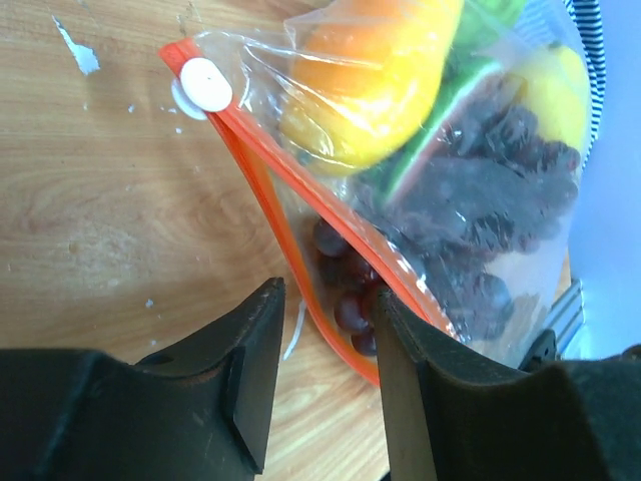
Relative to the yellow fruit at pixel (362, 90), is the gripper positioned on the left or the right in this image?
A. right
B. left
B
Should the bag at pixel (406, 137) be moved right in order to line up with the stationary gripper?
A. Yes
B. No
B
